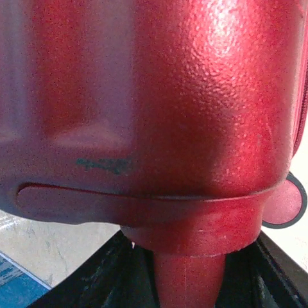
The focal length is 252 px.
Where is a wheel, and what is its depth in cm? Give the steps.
Location: (285, 202)
Endpoints: (269, 227), (302, 185)
Apparent size = √((302 − 269)² + (227 − 185)²) = 53 px
Actual size ≈ 6.0 cm
Depth = focal length × actual size ÷ apparent size = 252 × 6.0 ÷ 53 = 28.5 cm
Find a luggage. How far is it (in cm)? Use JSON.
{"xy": [174, 96], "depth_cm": 5.3}
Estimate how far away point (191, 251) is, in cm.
6.1
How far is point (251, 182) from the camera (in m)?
0.063
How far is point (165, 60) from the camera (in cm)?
5.1
